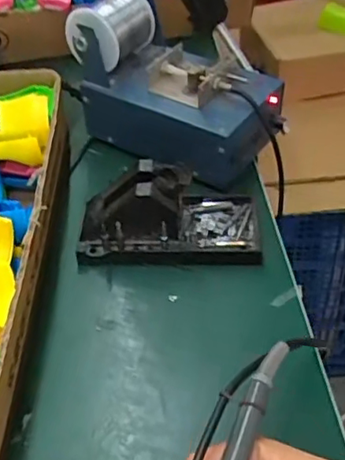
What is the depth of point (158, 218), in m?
0.466
